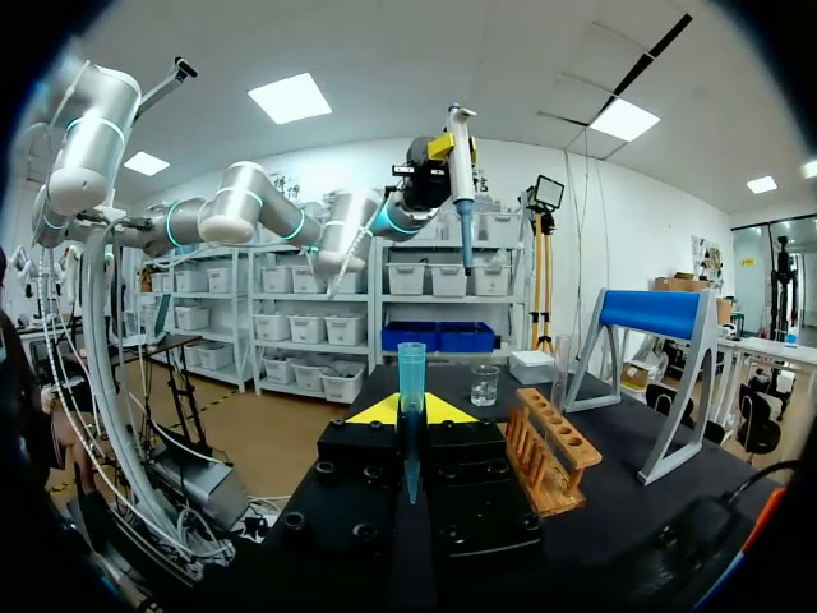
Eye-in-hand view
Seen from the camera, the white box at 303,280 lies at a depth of 2139 millimetres.
